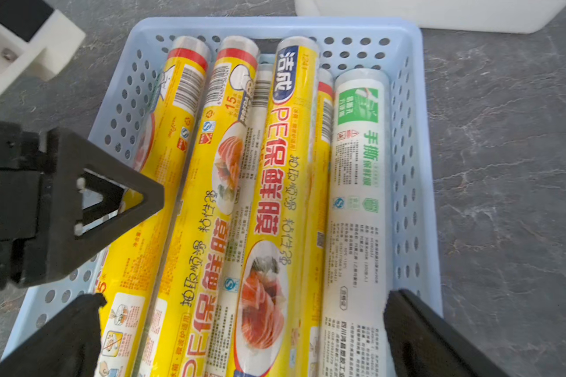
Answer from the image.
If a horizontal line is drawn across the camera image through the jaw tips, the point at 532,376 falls below it.
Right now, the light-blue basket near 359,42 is 0.23 m from the gripper tips.
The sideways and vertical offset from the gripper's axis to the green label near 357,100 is 0.10 m to the right and 0.01 m up.
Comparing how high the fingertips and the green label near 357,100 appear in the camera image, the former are lower.
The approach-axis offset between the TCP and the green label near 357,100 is 0.18 m.
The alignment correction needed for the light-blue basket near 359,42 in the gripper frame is 0.10 m to the right and 0.05 m up.
